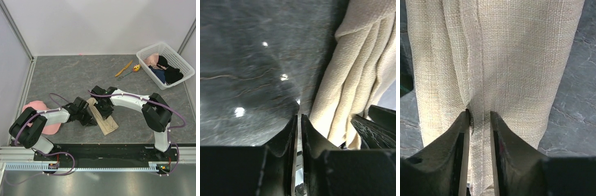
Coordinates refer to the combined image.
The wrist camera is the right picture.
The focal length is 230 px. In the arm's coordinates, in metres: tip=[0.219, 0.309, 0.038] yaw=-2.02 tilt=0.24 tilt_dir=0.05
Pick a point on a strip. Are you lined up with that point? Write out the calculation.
Strip: pixel (501, 32)
Going straight down, the gripper lands at: (480, 113)
Gap right in the picture ≈ 0.012 m
Gap up in the picture ≈ 0.054 m
Picture right, in the arm's axes = (cos(yaw), sin(yaw)) = (cos(-2.02), sin(-2.02)) = (-0.434, -0.901)
Picture up, in the arm's axes = (-sin(yaw), cos(yaw)) = (0.901, -0.434)
Move = gap right × picture right + gap up × picture up = 0.012 × (-0.434, -0.901) + 0.054 × (0.901, -0.434) = (0.043, -0.034) m
New position = tip + move = (0.219, 0.309) + (0.043, -0.034) = (0.262, 0.275) m
Length of the move = √(0.043² + (-0.034)²) = 0.055 m
Lined up (within 0.02 m)? 0.055 ≥ 0.02, so no
